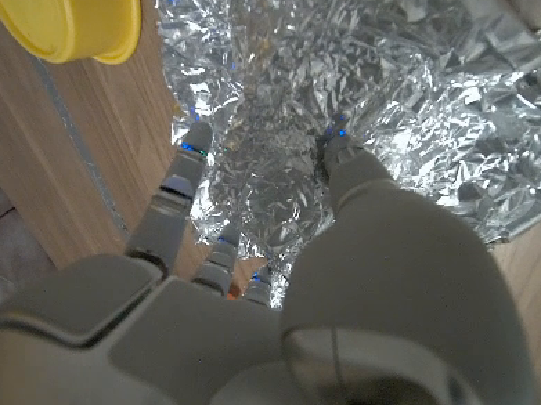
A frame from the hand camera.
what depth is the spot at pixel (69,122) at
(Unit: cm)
30.1 cm
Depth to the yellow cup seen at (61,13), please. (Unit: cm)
17.3 cm
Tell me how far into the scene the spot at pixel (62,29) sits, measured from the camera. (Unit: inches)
7.1 in
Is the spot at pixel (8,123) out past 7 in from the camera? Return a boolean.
true
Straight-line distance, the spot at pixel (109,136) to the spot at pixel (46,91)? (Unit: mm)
74 mm
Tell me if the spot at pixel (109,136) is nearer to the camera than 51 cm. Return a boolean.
true
